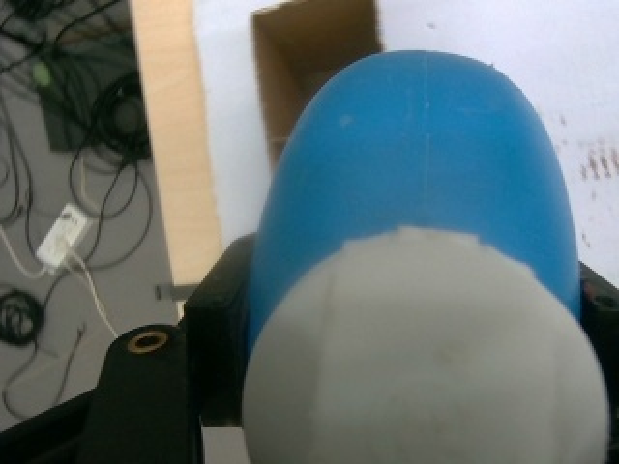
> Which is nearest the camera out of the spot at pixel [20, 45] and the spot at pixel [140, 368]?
The spot at pixel [140, 368].
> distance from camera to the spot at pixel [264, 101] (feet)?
1.1 feet.
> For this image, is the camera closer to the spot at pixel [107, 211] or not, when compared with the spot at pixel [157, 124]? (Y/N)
N.
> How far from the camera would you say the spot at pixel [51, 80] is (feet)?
4.4 feet.
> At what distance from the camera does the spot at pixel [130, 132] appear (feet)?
4.2 feet.
